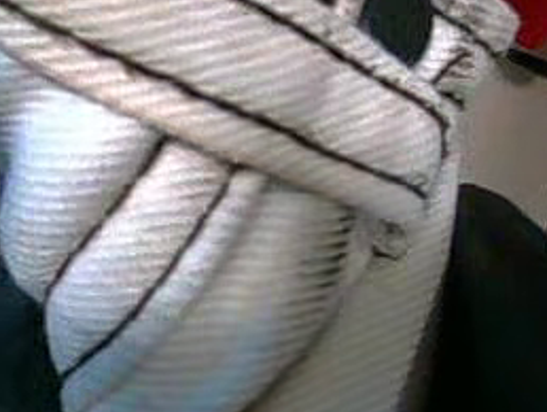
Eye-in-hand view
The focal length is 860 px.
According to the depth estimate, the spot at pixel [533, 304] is 70 mm from the camera.
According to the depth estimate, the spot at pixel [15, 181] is 60 mm from the camera.
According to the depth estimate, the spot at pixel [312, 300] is 63 mm from the camera.
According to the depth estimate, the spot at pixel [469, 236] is 77 mm from the camera.
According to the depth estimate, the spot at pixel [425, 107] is 65 mm from the camera.
